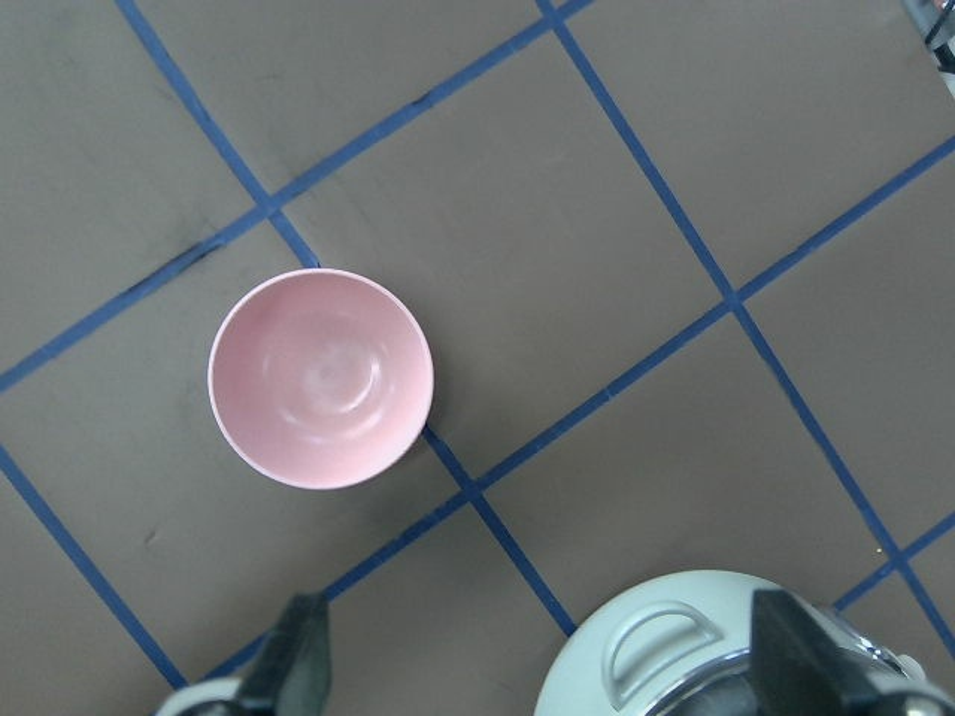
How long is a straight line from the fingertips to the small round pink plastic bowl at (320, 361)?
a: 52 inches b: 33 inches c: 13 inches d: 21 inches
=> c
